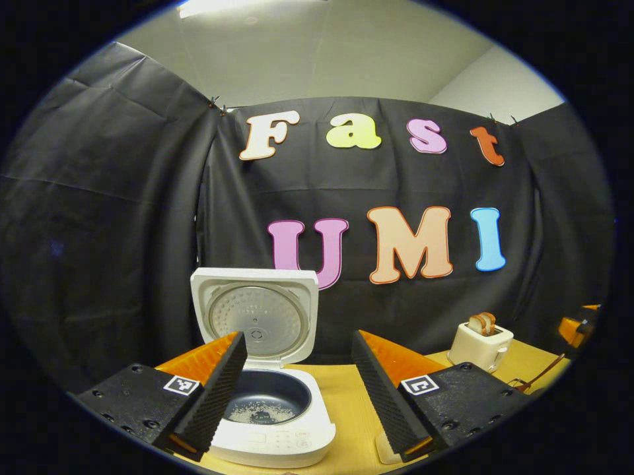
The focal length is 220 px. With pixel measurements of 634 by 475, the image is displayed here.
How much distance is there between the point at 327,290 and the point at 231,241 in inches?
16.73

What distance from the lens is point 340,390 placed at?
40.1cm

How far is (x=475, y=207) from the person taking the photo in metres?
0.62

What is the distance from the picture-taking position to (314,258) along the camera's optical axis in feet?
2.34

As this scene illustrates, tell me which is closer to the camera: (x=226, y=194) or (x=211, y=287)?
(x=211, y=287)

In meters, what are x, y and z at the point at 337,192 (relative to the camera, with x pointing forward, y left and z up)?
(0.726, -0.075, 0.178)

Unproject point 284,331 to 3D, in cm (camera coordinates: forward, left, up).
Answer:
(36.3, 5.8, -20.4)

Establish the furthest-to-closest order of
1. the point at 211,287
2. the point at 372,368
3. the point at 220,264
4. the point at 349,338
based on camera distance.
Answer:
1. the point at 220,264
2. the point at 349,338
3. the point at 211,287
4. the point at 372,368

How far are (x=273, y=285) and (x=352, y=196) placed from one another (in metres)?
0.49

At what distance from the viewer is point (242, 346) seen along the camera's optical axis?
126mm

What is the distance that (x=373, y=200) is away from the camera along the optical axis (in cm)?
69.8

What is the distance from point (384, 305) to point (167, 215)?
83.4 centimetres

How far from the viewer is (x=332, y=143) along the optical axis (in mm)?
764

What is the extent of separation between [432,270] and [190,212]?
0.92 m

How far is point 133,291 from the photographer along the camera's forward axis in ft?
1.40

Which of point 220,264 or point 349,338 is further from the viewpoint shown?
point 220,264

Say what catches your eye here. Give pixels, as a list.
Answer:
- rice cooker [268,402]
- table [351,402]

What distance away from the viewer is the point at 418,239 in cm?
64.6
